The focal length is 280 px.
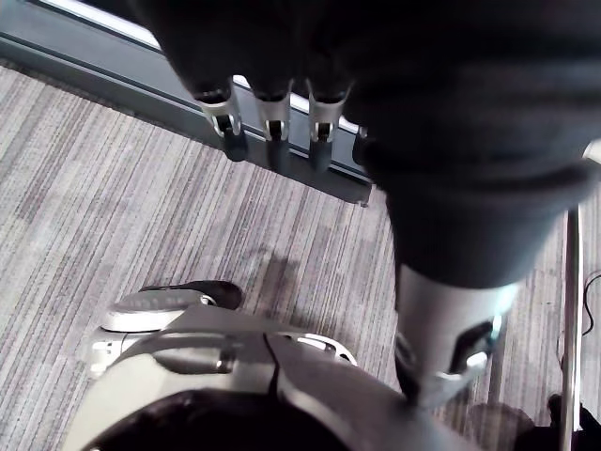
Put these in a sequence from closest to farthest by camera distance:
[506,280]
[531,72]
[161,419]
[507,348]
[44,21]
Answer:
[531,72], [506,280], [161,419], [44,21], [507,348]

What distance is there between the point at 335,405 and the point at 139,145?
0.601m

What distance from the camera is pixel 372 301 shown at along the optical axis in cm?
59.1

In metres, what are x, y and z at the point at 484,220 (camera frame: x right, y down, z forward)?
(0.038, -0.003, 0.061)

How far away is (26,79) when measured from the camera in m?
0.519

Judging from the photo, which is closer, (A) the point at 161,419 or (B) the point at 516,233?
(B) the point at 516,233

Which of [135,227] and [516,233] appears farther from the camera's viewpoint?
[135,227]

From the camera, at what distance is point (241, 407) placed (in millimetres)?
114

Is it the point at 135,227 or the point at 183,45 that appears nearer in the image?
the point at 183,45

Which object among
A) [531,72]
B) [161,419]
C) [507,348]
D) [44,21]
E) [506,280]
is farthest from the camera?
[507,348]

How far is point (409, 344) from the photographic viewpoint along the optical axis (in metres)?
0.090

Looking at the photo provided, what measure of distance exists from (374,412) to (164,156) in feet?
1.915

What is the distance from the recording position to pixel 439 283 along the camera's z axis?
7.4 centimetres

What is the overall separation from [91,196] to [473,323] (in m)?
0.619

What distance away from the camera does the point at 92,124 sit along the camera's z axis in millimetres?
532

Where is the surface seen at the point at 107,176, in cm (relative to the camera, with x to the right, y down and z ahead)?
(-36.8, -10.5, 52.2)

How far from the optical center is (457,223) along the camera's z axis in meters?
0.063

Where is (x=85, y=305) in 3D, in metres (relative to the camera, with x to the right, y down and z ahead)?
(-0.374, 0.121, 0.478)

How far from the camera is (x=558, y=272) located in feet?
2.377

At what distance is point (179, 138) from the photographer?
0.564 metres

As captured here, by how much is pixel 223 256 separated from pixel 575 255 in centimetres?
70.9

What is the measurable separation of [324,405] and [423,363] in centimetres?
3.7

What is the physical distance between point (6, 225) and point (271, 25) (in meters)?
0.640
